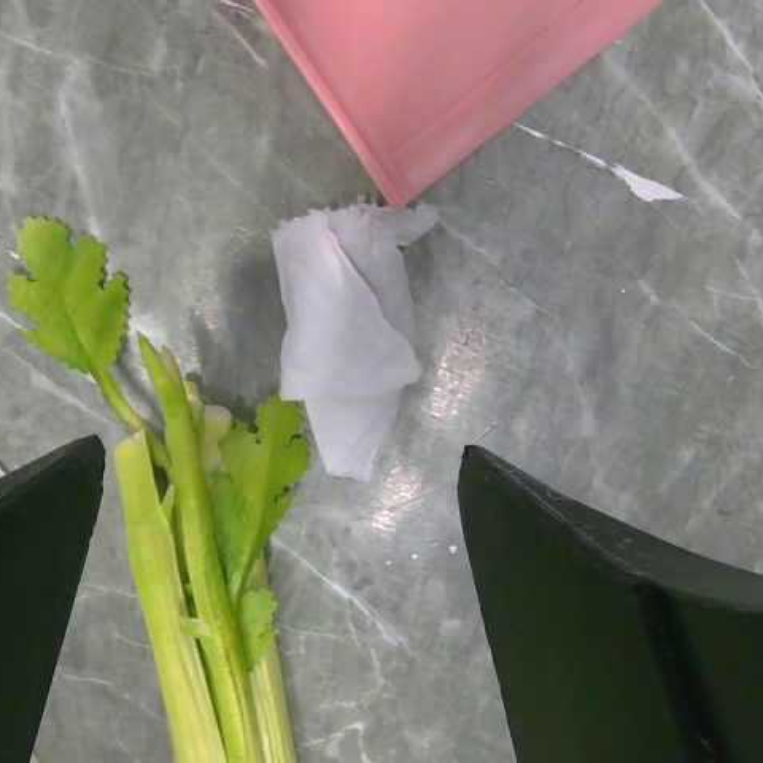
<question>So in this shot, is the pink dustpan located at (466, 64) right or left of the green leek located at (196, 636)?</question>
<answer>Right.</answer>
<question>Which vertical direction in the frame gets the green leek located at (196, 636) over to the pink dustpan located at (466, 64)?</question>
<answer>Up.</answer>
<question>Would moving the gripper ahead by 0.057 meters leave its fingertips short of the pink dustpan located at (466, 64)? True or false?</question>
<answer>True.</answer>
